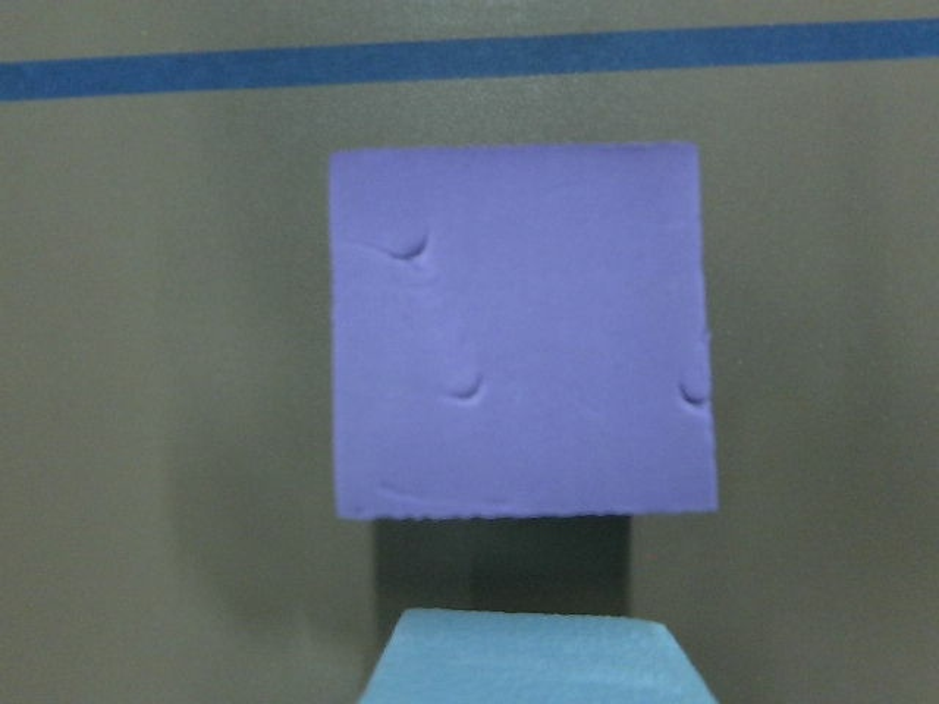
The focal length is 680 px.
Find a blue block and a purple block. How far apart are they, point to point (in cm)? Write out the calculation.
Blue block: at (445, 656), depth ≈ 12.3 cm
Purple block: at (523, 370), depth ≈ 10.9 cm
Offset across the image ≈ 5.4 cm
Depth offset = 12.3 - 10.9 = 1.4 cm
Distance = √(offset across the image² + depth offset²) = √(5.4² + 1.4²) = 5.6 cm
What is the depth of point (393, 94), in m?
0.173
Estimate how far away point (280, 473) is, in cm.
17.0
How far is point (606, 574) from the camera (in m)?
0.167
